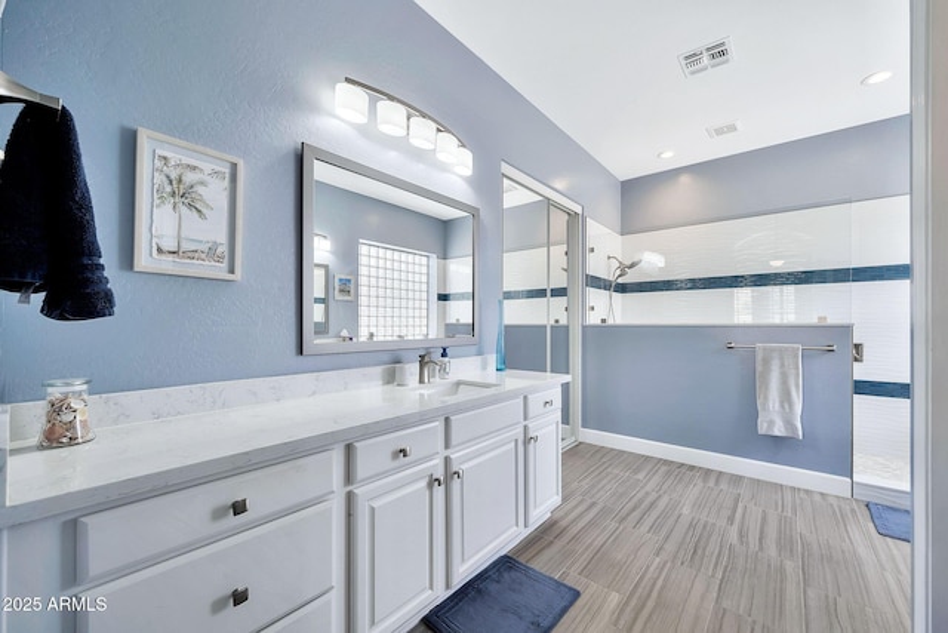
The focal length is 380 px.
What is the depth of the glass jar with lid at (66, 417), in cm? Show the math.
Opposite edges: (67, 378), (66, 446)
Real size: about 16.3 cm
Size in pixels = sqrt((67 - 66)^2 + (446 - 378)^2) = 68 px
Depth = focal length * real size / size in pixels = 380 * 16.3 / 68 = 91.1 cm
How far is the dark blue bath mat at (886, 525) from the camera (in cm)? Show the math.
Opposite edges: (867, 503), (910, 541)
Real size: about 33.7 cm
Size in pixels = sqrt((910 - 867)^2 + (541 - 503)^2) = 57 px
Depth = focal length * real size / size in pixels = 380 * 33.7 / 57 = 224.7 cm
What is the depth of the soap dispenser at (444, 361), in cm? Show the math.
Opposite edges: (444, 347), (444, 379)
Real size: about 16.7 cm
Size in pixels = 379 - 347 = 32 px
Depth = focal length * real size / size in pixels = 380 * 16.7 / 32 = 198.3 cm
